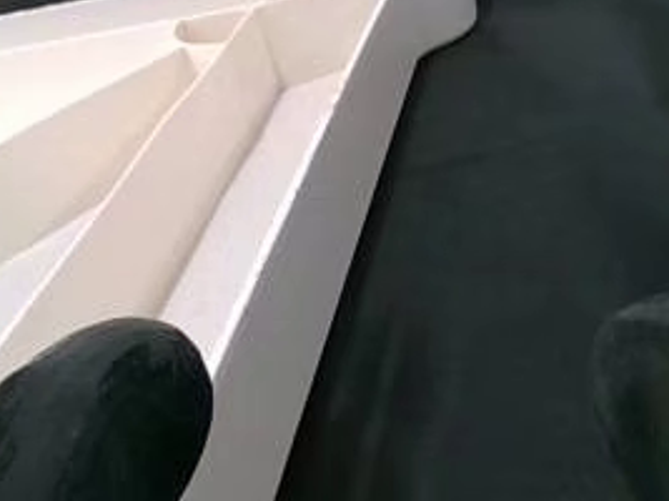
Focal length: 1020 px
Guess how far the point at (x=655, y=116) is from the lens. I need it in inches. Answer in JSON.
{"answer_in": 10.9}

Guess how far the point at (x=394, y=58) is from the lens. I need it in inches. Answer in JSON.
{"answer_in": 12.1}

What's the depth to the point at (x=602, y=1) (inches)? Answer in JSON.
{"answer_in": 14.4}

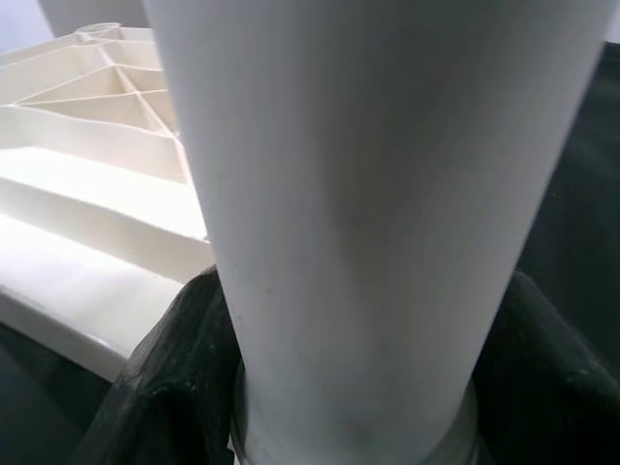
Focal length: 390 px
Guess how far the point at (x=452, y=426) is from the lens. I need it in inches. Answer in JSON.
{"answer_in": 2.4}

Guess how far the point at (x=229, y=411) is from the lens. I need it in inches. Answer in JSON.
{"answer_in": 2.5}

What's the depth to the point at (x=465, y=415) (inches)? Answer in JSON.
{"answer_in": 2.5}

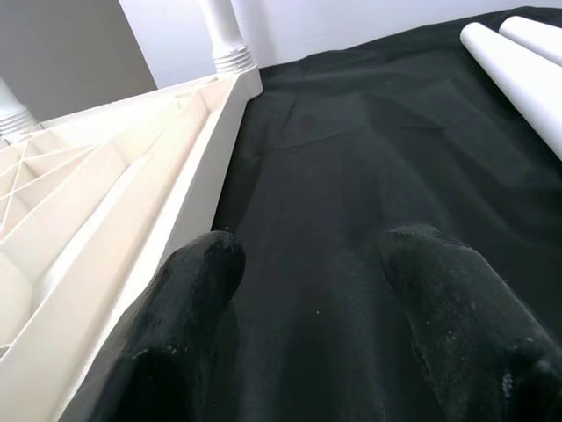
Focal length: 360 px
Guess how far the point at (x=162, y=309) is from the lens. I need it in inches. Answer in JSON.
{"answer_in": 2.5}

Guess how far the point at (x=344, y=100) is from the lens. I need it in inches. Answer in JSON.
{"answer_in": 13.9}

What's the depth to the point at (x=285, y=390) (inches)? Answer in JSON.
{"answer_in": 5.1}

